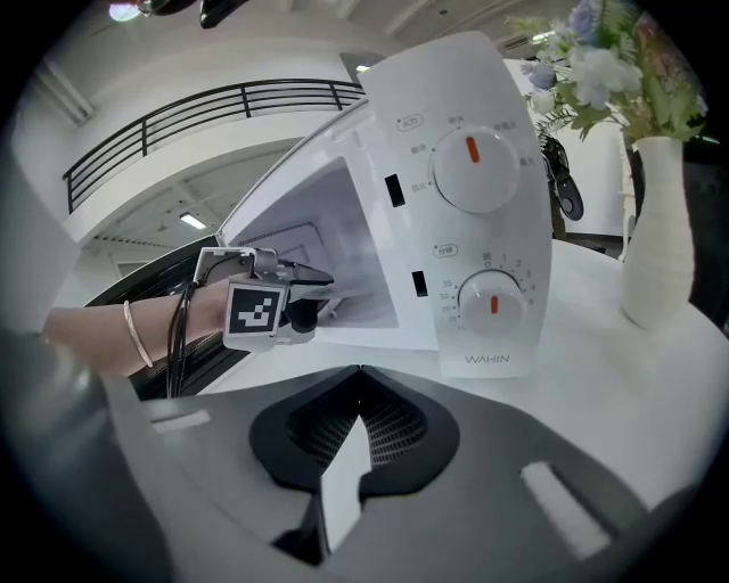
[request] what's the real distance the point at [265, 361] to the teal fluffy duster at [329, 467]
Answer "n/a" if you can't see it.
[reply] n/a
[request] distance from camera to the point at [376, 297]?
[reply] Approximately 11.2in
